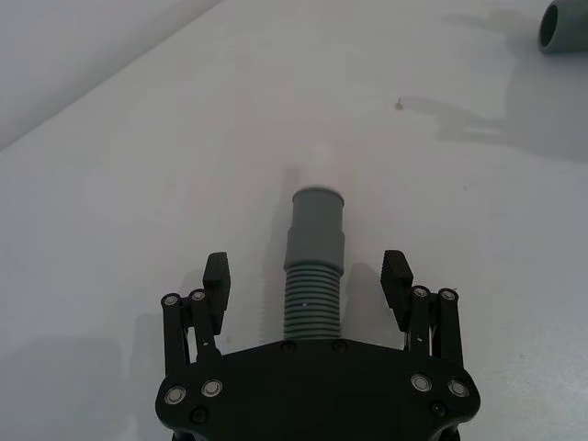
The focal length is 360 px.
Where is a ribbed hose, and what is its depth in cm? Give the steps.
Pixel: (310, 308)
Opposite edges: (285, 301), (338, 301)
Span in the image = 338 − 285 = 53 px
Physical span ≈ 2.2 cm
Depth = focal length × physical span ÷ span in the image = 360 × 2.2 ÷ 53 = 14.9 cm
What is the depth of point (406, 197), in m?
0.203
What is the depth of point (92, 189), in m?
0.229
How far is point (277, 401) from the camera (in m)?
0.088
